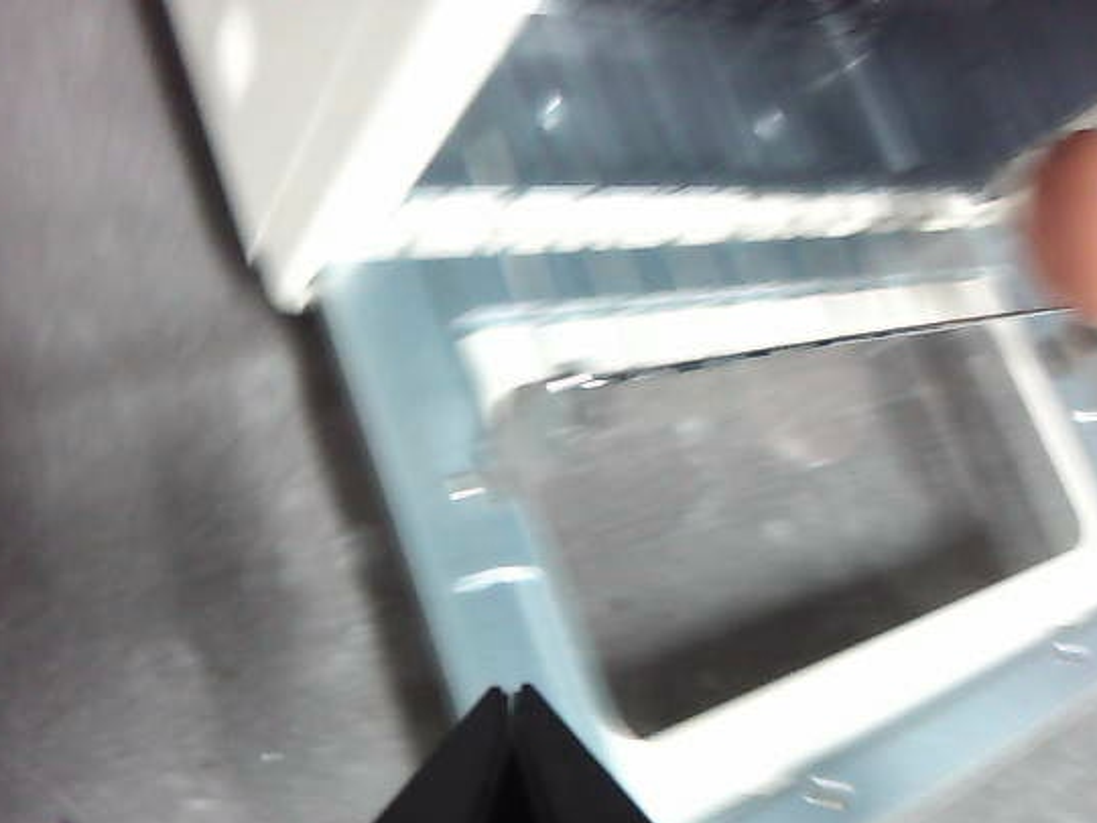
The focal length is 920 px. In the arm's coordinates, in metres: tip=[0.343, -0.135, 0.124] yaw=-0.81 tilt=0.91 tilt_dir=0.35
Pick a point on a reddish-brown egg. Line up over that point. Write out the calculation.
Reddish-brown egg: pixel (1087, 224)
Where the gripper would land: (306, 806)
Error right in the picture ~ 0.200 m
Error up in the picture ~ 0.168 m
Picture right, in the arm's axes = (cos(yaw), sin(yaw)) = (cos(-0.81), sin(-0.81)) = (0.689, -0.724)
Picture up, in the arm's axes = (-sin(yaw), cos(yaw)) = (0.724, 0.689)
Move = error right * picture right + error up * picture up = 0.200 * (0.689, -0.724) + 0.168 * (0.724, 0.689) = (0.259, -0.029) m
Goal = tip + move = (0.343, -0.135) + (0.259, -0.029) = (0.602, -0.164) m
Distance to move = sqrt(0.259**2 + (-0.029)**2) = 0.261 m
Already lined up (within 0.02 m)? 0.261 >= 0.02, so no
